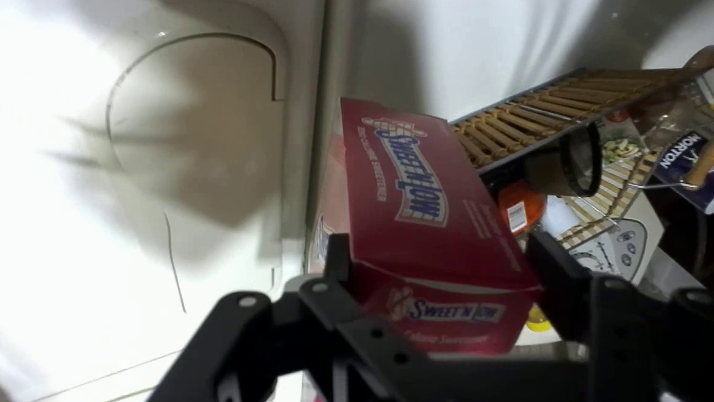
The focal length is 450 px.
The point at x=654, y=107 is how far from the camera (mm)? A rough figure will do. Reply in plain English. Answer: It's about 436 millimetres away.
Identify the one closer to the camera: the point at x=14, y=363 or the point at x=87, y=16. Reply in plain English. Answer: It's the point at x=87, y=16.
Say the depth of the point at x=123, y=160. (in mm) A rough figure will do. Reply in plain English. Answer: Approximately 301 millimetres.
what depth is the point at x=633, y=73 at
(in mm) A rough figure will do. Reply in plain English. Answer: The point at x=633, y=73 sits about 452 millimetres away.
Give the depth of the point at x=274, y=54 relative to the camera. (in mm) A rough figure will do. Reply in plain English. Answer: Approximately 306 millimetres.
